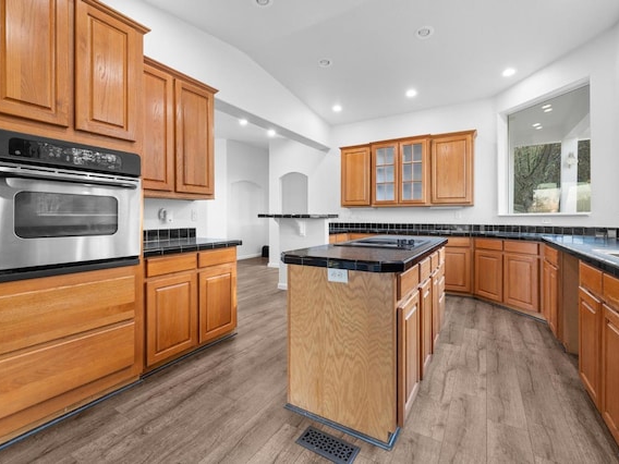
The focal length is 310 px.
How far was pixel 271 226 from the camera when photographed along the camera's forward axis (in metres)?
7.33

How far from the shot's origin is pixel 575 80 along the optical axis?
11.5ft

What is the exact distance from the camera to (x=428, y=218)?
17.6 feet

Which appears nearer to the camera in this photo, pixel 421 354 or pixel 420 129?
pixel 421 354

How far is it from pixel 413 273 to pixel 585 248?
1328mm

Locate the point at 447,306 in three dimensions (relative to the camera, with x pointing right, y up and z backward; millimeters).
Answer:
(1796, -973, -4062)

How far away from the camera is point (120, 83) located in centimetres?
207

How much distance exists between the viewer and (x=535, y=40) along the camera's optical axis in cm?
332

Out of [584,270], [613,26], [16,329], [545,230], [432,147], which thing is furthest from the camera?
[432,147]

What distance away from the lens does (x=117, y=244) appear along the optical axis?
204 cm

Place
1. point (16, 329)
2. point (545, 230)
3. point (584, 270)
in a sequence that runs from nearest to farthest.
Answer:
point (16, 329)
point (584, 270)
point (545, 230)

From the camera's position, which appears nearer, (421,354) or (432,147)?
(421,354)

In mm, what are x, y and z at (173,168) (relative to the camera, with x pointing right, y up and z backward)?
(-1177, 553, -2691)

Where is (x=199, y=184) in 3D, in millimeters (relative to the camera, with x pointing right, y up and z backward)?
(-1034, 447, -2930)

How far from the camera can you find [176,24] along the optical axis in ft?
9.56

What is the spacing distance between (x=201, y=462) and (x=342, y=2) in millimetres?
3550

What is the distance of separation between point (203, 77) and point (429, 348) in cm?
330

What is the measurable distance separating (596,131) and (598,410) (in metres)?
2.90

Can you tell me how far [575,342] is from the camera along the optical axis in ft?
8.65

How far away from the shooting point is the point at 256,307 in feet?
13.0

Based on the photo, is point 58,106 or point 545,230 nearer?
point 58,106

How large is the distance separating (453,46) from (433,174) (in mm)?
1915

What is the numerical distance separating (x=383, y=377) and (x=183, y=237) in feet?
7.77
